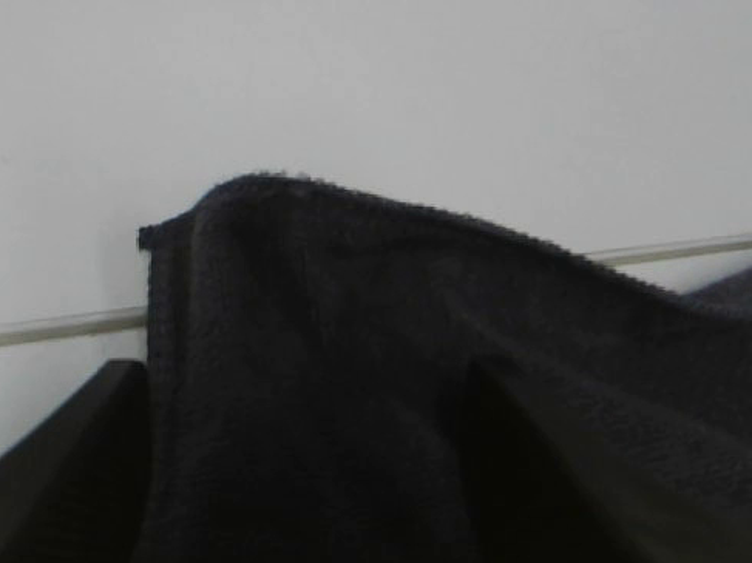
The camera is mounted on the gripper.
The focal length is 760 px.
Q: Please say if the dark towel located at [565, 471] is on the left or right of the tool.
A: Right.
